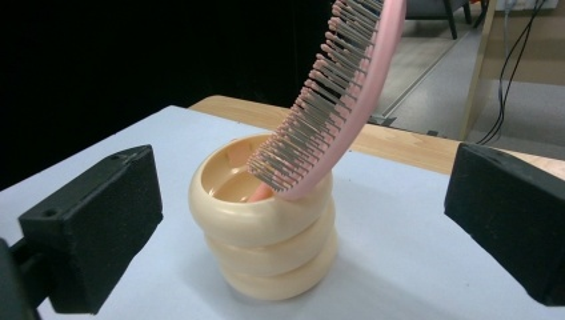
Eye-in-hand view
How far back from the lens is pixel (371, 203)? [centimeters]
28.9 cm.
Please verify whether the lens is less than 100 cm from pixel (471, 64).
No.
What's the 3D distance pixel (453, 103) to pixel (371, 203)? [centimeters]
185.6 cm.
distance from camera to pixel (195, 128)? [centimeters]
48.3 cm.
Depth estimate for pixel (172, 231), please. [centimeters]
30.1 cm.
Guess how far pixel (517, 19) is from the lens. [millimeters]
1070 mm.
